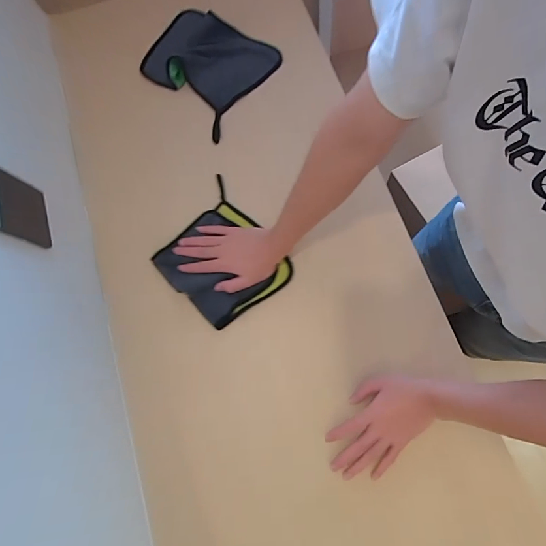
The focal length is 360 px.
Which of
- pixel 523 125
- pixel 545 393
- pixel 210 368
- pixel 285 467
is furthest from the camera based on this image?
pixel 210 368

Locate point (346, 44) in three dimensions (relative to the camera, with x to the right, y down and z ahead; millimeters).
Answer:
(299, -927, 1412)

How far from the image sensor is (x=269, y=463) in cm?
62.7

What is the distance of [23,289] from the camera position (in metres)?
0.644

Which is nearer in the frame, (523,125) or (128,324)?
(523,125)

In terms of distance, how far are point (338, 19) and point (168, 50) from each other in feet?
3.057

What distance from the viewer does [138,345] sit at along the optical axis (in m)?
0.680

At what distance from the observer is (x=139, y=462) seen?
60.4cm

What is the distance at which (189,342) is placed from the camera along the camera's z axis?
0.702 m

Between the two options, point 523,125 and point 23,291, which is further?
point 23,291

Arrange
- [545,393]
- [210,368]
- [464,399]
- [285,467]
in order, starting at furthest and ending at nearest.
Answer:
[210,368] > [285,467] > [464,399] > [545,393]

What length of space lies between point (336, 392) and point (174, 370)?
11.84 inches

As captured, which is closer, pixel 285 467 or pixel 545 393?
pixel 545 393

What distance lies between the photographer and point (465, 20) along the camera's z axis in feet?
0.649

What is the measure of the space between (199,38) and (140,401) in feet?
2.112

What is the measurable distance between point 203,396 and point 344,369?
263mm

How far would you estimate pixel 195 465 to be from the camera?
615 mm

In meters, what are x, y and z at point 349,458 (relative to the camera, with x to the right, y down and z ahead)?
(0.106, 0.253, 0.502)

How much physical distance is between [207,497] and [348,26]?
153.4cm

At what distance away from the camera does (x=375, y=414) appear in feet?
1.588

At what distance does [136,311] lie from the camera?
2.266 ft

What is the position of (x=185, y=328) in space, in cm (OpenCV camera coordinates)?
(-16.2, 10.2, 70.6)

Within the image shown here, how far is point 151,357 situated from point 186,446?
0.162 m
